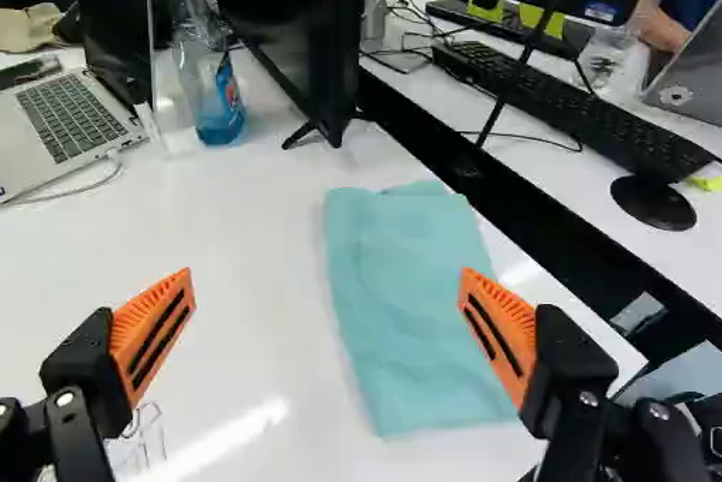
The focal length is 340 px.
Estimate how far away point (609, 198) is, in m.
0.41
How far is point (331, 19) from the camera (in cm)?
32.8
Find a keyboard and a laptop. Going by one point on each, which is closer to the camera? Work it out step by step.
Keyboard: at (636, 144), depth ≈ 43.7 cm
Laptop: at (27, 134), depth ≈ 51.6 cm
Depths: 43.7 < 51.6
Answer: keyboard
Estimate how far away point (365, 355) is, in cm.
28.5
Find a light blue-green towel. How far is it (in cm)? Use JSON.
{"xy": [400, 243], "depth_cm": 35.3}
